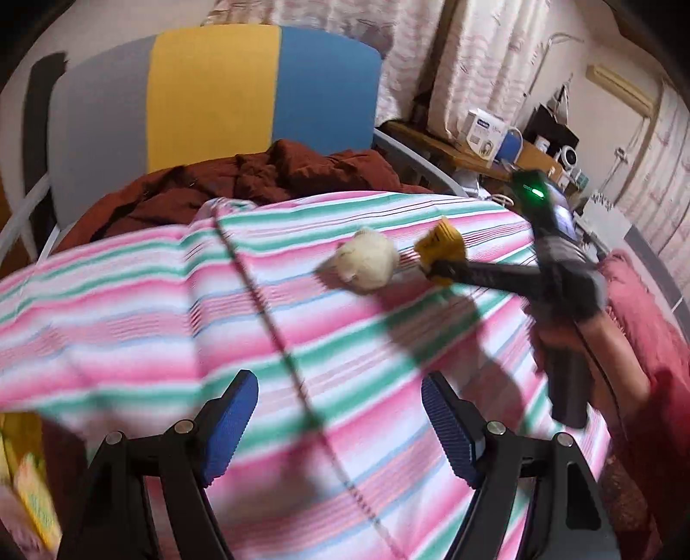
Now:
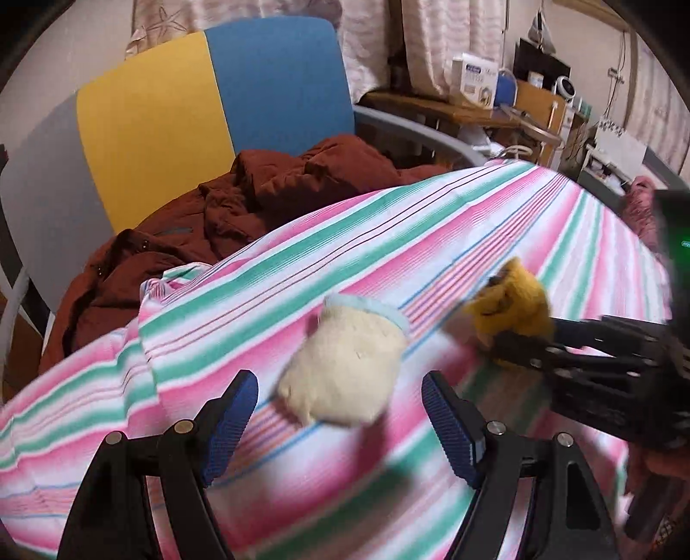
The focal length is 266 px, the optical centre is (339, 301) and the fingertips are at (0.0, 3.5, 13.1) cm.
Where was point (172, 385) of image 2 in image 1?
[247, 252]
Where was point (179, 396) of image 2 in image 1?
[252, 261]
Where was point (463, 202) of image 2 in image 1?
[439, 214]
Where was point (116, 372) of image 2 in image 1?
[181, 247]
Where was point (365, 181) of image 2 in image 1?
[379, 183]
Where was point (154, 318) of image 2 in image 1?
[231, 216]
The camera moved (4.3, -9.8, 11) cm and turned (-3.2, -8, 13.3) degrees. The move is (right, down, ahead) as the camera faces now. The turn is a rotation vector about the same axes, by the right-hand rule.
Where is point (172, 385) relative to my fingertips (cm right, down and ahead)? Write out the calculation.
Same point in image 1: (247, 252)
Lens distortion: too large to triangulate
Depth by eye ≈ 14.3 cm
Right of the camera ≈ -10.9 cm
Down from the camera ≈ 5.5 cm
Offset = (right, down, depth) - fingertips = (-10.9, 5.5, 14.3) - (0.0, 3.5, 13.1) = (-10.9, 2.0, 1.2) cm
Between the fingers? no
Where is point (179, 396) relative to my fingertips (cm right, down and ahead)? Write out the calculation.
Same point in image 1: (252, 261)
Lens distortion: too large to triangulate
Depth by eye ≈ 14.0 cm
Right of the camera ≈ -10.2 cm
Down from the camera ≈ 6.1 cm
Offset = (right, down, depth) - fingertips = (-10.2, 6.1, 14.0) - (0.0, 3.5, 13.1) = (-10.2, 2.6, 0.9) cm
Between the fingers? no
